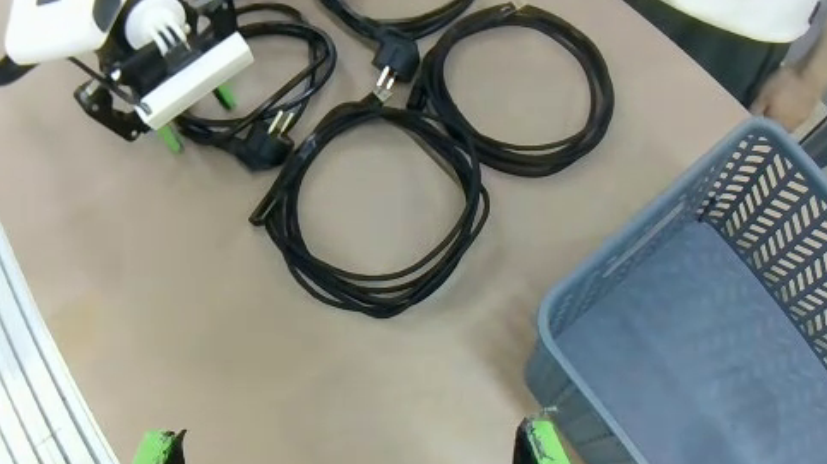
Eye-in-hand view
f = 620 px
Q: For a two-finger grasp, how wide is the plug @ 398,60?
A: Best guess: 3.5 cm.
